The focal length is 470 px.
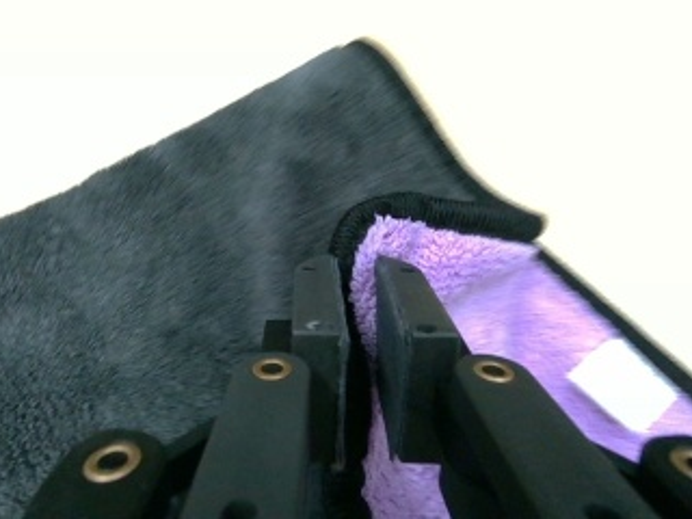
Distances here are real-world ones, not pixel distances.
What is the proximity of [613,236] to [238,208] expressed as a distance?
134mm

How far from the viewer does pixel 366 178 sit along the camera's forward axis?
0.548ft

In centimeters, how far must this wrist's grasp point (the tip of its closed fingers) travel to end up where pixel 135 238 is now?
7.1

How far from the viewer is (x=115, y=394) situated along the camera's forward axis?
121 mm

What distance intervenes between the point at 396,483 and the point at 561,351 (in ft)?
0.271

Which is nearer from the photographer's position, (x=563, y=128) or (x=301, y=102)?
(x=301, y=102)

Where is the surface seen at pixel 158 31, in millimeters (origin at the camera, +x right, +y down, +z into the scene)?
(-85, -104, 206)

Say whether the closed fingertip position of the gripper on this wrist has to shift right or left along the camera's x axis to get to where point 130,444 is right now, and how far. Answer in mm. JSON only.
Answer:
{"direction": "left", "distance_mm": 26}

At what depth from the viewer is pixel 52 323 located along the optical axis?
125 mm

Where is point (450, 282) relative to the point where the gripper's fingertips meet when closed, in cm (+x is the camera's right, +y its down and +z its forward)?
(3.2, 0.0, 3.2)

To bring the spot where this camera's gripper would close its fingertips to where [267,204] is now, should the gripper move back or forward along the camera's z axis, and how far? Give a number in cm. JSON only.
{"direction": "forward", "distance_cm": 4.2}

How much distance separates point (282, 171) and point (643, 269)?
13.0 centimetres

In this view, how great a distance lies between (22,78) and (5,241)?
9.3cm

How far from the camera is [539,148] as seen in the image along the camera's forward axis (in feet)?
0.644

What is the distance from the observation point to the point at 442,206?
0.487 ft

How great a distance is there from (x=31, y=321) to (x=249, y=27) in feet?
0.526

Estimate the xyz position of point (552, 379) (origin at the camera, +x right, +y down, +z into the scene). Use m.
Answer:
(0.060, 0.035, 0.144)

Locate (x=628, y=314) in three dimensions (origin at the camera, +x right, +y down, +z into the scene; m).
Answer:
(0.092, 0.018, 0.162)

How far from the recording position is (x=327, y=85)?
17.9 centimetres

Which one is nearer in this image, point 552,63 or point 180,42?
point 180,42

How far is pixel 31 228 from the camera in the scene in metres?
0.133

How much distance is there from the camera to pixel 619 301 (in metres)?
0.164

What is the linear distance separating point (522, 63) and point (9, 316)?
0.747 feet

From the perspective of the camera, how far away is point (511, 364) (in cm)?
7.4

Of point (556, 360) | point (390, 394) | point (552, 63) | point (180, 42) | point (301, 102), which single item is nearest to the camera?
point (390, 394)

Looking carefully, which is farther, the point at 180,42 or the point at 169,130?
the point at 180,42

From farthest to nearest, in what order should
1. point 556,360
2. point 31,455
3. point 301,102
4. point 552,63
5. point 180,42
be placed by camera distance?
point 552,63 > point 180,42 > point 301,102 > point 556,360 > point 31,455
